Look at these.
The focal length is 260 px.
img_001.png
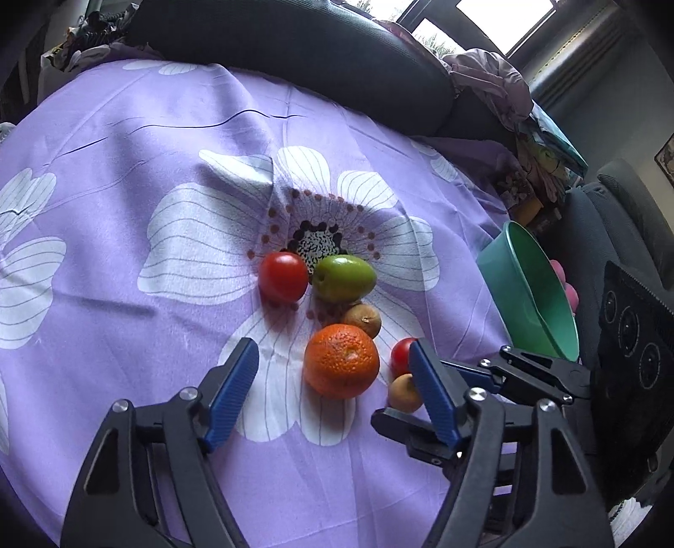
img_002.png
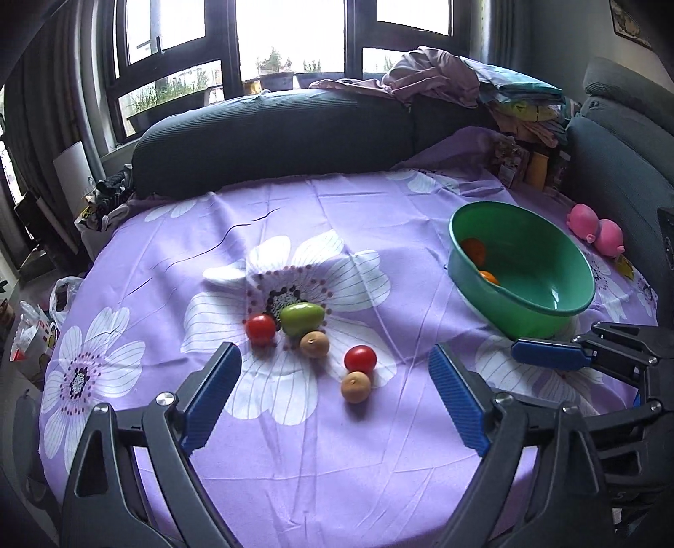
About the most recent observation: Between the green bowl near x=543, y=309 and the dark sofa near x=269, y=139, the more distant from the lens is the dark sofa.
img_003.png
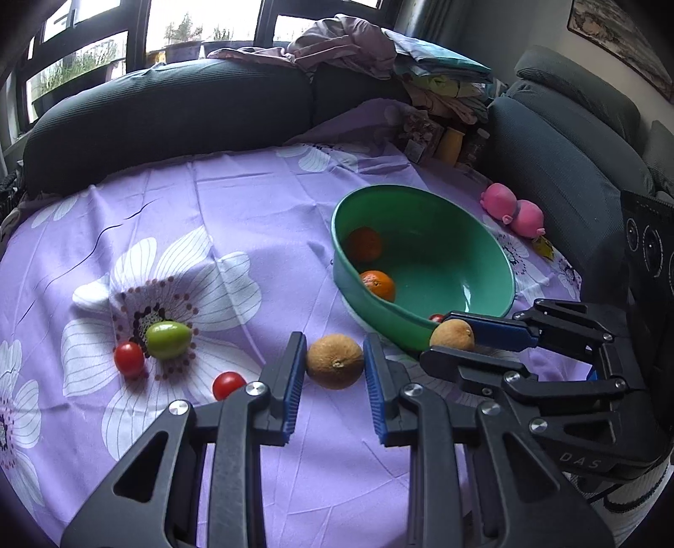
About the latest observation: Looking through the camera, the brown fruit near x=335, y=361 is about 103 mm away.
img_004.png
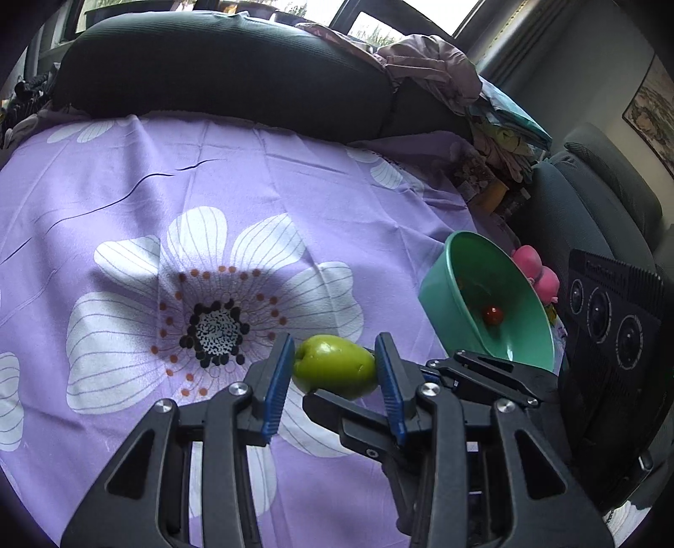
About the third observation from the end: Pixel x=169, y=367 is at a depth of 201 mm.
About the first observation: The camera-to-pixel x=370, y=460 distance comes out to 123 mm.
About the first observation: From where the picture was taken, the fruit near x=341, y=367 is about 123 mm away.
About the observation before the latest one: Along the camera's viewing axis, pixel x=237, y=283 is 225 mm out.
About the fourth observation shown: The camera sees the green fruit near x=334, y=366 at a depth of 107 mm.
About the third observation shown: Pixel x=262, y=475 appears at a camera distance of 142 mm.
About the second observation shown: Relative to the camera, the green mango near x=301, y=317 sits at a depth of 245 mm.
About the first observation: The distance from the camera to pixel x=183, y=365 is 92 mm.
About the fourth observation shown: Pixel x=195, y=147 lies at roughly 275 mm from the camera.
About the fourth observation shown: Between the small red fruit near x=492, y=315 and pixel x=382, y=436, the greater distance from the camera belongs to the small red fruit near x=492, y=315.
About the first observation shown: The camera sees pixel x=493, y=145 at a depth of 512 mm.
